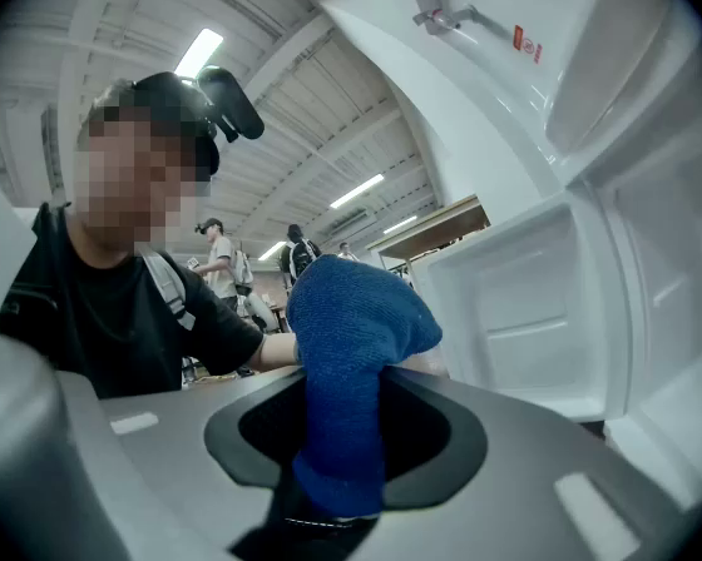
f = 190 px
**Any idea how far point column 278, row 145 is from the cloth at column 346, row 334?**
3.26 metres

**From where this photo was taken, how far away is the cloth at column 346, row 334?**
0.09 metres

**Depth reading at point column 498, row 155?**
0.35 metres

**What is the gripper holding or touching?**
It appears to be touching a piece of blue fabric.

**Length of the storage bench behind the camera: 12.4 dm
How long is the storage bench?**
12.4 dm

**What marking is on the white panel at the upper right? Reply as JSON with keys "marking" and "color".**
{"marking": "small labels or stickers", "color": "red"}

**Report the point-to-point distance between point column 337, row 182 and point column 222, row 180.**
2.11 metres

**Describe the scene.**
A fisheye view shows an indoor space with a white beamed ceiling and strip lights. A person in a black T-shirt with a device on their head is at the left, and large glossy white molded panels fill the right side. Blue fabric stands up in the foreground, and a few other people are in the background.

